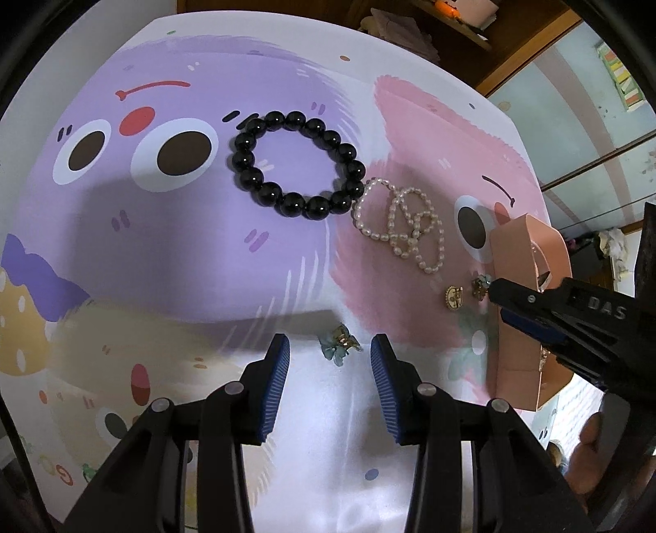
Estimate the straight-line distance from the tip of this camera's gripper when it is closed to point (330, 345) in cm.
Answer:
1.6

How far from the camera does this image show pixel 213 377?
123 millimetres

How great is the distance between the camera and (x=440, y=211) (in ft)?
0.638

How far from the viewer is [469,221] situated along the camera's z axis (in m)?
0.205

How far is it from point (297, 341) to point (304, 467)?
0.084 meters

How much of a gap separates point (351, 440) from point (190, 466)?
0.342ft

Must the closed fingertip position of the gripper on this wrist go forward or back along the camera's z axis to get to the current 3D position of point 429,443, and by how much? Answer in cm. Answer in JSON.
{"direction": "back", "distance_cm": 7.8}

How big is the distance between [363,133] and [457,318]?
0.556ft

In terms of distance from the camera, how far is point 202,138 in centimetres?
14.4

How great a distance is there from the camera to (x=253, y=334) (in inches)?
5.29

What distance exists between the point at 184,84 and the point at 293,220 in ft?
0.560

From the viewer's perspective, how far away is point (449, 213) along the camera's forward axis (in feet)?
0.649

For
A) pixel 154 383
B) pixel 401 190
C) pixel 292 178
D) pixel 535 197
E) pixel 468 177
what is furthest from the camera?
pixel 535 197

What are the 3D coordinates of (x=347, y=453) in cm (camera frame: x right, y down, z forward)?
(1.4, 11.4, 13.6)

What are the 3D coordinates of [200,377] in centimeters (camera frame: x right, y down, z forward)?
(-7.0, 5.5, 12.1)

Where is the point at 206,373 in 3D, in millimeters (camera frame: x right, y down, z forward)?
(-66, 53, 122)

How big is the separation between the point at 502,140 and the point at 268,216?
38.3 cm

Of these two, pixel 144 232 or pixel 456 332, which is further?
pixel 456 332

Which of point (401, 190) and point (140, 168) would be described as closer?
point (140, 168)

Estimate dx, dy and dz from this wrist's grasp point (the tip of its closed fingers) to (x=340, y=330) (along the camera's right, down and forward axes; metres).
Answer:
(0.009, -0.005, 0.013)

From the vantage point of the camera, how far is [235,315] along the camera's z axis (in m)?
0.134

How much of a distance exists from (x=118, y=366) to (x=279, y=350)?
105mm

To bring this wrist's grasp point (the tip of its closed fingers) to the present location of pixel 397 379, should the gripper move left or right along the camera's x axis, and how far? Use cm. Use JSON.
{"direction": "right", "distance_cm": 2.6}

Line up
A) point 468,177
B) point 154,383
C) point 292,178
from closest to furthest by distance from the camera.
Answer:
point 154,383 < point 292,178 < point 468,177

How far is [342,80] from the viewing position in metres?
0.195

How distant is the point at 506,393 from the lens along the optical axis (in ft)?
0.554

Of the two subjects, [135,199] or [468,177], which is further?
[468,177]
